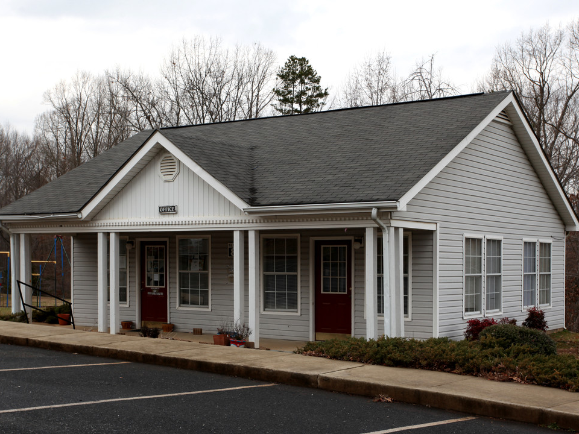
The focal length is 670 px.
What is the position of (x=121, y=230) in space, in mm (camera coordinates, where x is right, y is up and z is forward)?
(-3765, -304, 14925)

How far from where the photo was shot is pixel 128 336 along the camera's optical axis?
530 inches

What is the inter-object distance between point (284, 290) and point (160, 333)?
331cm

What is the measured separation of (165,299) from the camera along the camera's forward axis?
1702 cm

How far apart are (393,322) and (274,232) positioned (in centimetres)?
419

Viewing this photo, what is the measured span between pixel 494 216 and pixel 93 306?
35.4ft

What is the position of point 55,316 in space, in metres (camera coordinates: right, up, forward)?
(-6.20, -2.64, 17.61)

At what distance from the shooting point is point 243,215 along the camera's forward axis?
520 inches

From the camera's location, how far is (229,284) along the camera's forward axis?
52.1 ft

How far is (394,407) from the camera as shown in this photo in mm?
7936

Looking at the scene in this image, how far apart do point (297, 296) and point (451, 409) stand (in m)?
7.30

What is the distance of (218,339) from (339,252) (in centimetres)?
325

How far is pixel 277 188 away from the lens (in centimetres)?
1338

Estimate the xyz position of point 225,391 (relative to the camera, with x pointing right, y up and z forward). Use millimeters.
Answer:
(-838, -2299, 8766)

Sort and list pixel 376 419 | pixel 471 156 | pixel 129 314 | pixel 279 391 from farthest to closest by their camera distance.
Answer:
pixel 129 314, pixel 471 156, pixel 279 391, pixel 376 419

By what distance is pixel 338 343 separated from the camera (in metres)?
11.0

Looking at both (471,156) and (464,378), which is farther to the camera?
(471,156)

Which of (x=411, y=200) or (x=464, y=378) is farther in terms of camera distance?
(x=411, y=200)

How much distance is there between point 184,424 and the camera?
6.93 metres

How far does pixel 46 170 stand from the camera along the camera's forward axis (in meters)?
45.0

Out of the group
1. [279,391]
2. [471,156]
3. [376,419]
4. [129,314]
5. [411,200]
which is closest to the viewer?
[376,419]

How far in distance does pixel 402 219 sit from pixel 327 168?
241cm
